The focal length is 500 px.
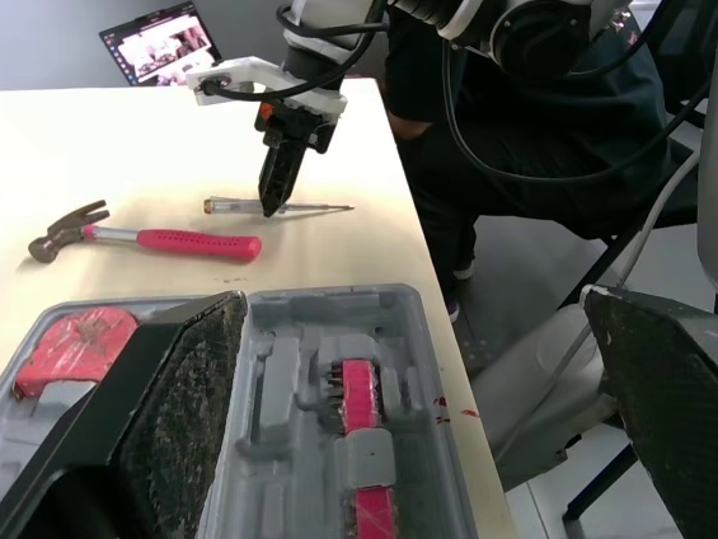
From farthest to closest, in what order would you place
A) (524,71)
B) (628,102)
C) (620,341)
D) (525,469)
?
1. (628,102)
2. (525,469)
3. (524,71)
4. (620,341)

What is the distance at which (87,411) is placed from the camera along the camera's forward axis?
62mm

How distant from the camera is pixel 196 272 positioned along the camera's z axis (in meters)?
0.37

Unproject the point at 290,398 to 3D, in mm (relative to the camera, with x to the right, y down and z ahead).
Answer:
(-35, 67, 262)

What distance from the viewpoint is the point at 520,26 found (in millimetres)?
299

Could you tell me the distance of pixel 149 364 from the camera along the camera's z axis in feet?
0.22

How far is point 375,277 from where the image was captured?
0.35 m

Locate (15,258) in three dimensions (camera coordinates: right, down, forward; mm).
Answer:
(-264, -8, 389)

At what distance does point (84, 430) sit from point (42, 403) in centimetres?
25.0

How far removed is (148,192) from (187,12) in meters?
0.85

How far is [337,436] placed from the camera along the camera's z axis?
0.24 meters

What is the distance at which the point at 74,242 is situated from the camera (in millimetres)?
401

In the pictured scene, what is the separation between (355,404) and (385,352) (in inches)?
1.66

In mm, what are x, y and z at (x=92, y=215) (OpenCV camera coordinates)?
(-222, -45, 420)

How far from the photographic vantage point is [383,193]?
441mm

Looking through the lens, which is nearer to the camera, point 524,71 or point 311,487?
point 311,487

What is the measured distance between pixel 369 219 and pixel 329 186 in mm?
65

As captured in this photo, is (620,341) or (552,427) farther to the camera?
(552,427)

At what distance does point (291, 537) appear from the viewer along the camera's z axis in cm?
21.3

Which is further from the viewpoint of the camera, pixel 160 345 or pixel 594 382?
pixel 594 382

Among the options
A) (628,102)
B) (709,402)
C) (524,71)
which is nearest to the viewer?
(709,402)

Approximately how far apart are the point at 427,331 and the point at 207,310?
21.6cm

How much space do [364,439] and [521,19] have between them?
25.8cm
